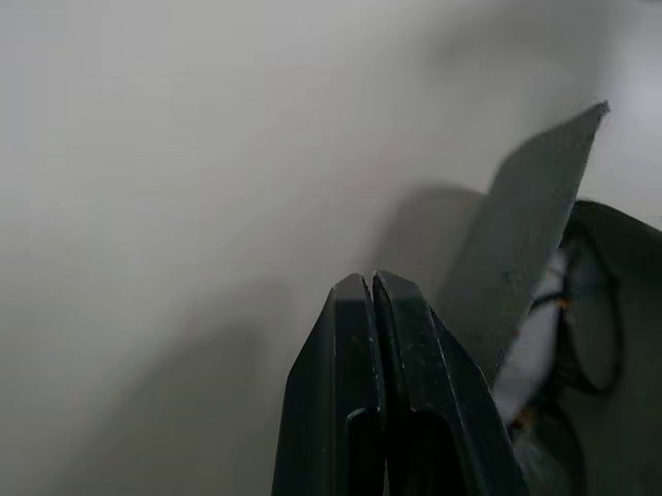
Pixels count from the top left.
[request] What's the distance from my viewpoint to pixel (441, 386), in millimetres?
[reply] Its depth is about 61 millimetres.
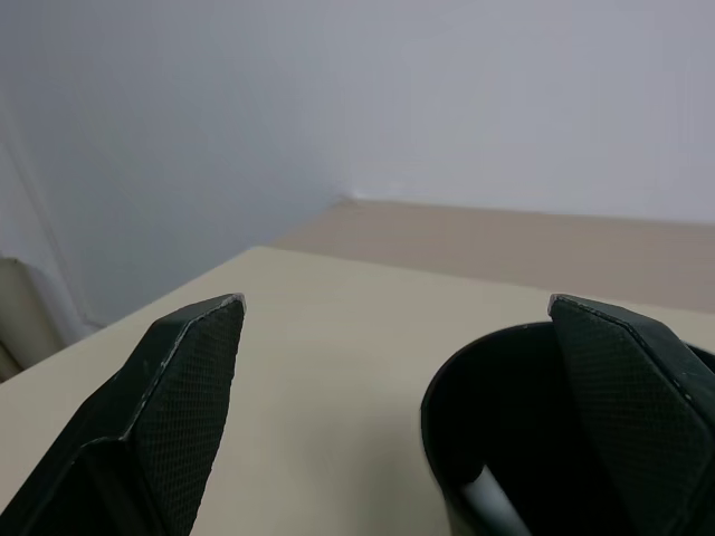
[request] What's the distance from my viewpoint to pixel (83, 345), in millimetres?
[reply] Its depth is about 357 millimetres.
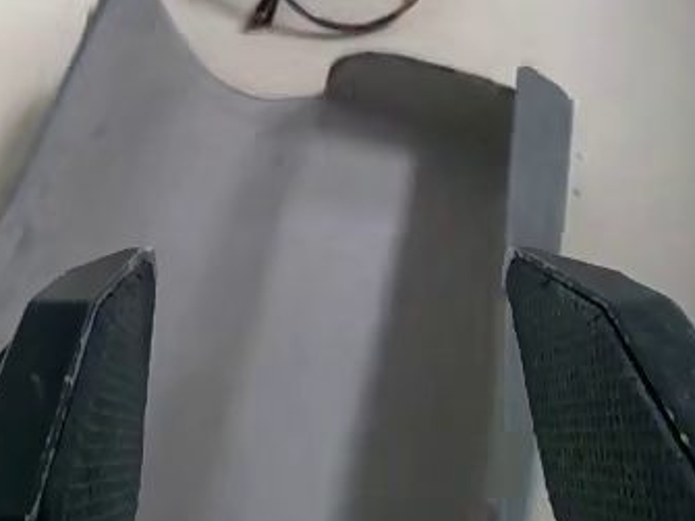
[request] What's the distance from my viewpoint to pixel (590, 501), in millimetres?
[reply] Its depth is about 84 millimetres.
